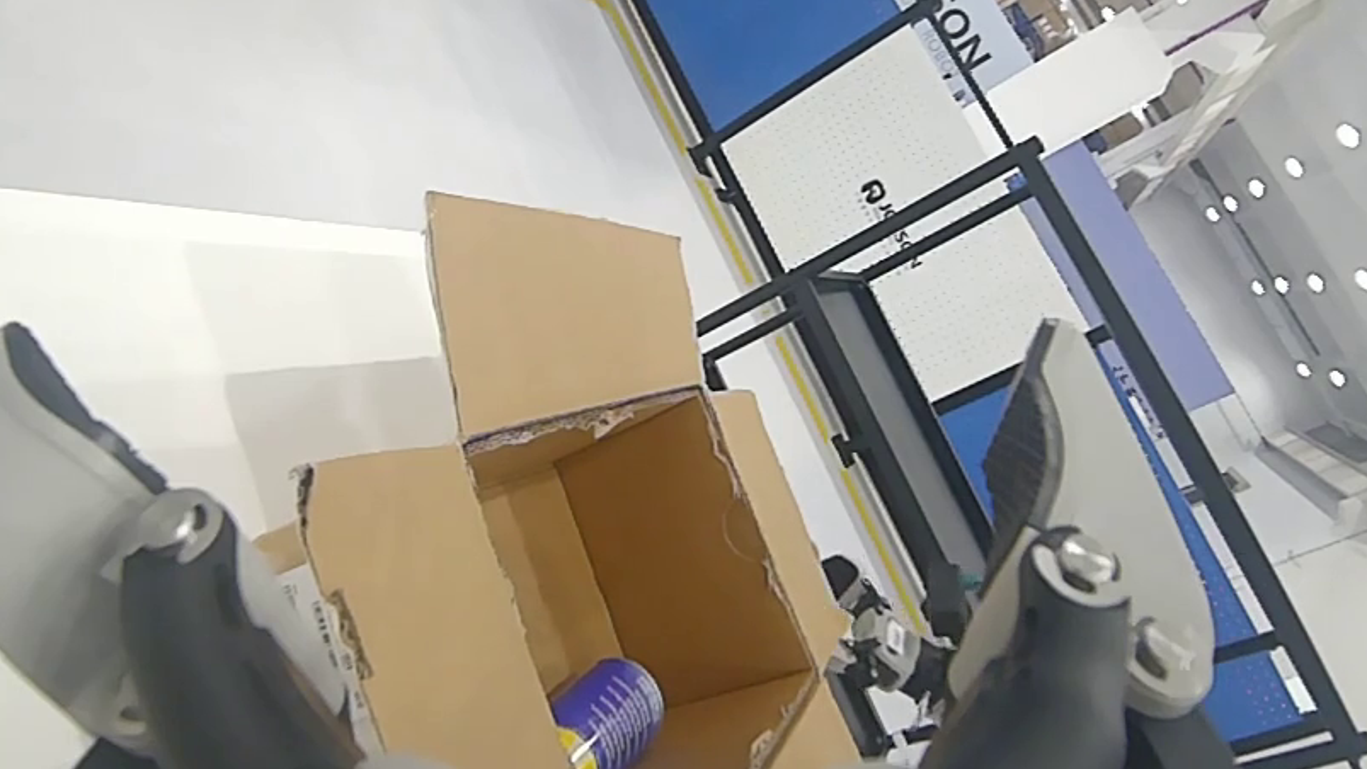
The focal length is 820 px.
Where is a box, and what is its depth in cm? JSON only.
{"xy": [651, 560], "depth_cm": 65.4}
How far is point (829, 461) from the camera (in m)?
3.227
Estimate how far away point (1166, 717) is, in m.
0.080
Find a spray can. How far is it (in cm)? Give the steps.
Position in the image: (608, 718)
Endpoints: (590, 669), (632, 768)
Size in pixels = sqrt((632 - 590)^2 + (768 - 669)^2) = 108 px
Real size ≈ 6.6 cm
Distance from the camera = focal length * real size / size in pixels = 820 * 6.6 / 108 = 50.1 cm
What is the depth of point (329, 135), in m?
1.687
